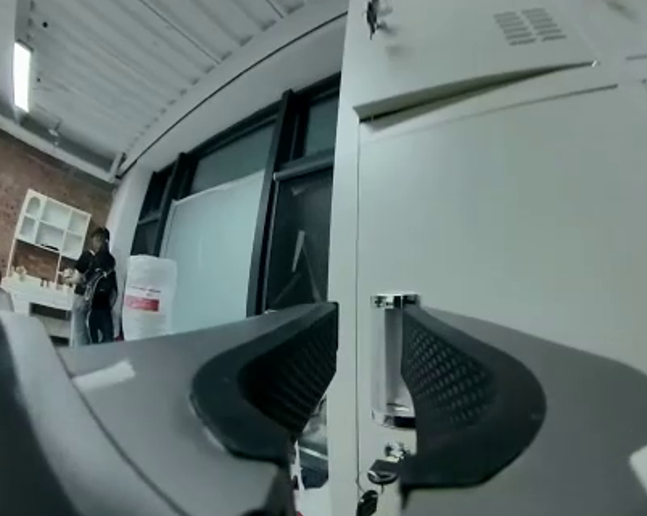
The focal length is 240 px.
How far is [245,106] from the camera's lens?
5.706 feet

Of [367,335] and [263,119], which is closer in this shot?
[367,335]

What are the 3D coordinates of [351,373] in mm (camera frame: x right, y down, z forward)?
(21, 98, 205)

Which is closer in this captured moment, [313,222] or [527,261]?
[527,261]

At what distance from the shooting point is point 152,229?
8.807ft

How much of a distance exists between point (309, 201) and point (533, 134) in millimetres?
1311

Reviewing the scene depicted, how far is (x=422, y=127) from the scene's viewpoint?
0.189 metres

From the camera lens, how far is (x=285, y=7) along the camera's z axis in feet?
3.535

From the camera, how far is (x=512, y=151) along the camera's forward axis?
0.455ft

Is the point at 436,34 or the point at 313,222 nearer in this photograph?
the point at 436,34

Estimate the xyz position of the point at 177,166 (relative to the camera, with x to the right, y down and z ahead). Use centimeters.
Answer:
(-169.4, -94.3, 251.7)

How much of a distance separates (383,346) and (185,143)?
9.670 feet

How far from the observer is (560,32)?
0.097m

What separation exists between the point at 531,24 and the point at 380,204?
257mm

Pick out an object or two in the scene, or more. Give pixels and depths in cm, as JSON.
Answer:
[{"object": "handle", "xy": [391, 351], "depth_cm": 18.7}]

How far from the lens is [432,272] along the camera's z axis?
174 mm

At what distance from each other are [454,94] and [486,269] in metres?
0.165

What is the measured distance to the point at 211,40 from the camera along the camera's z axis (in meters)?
1.366
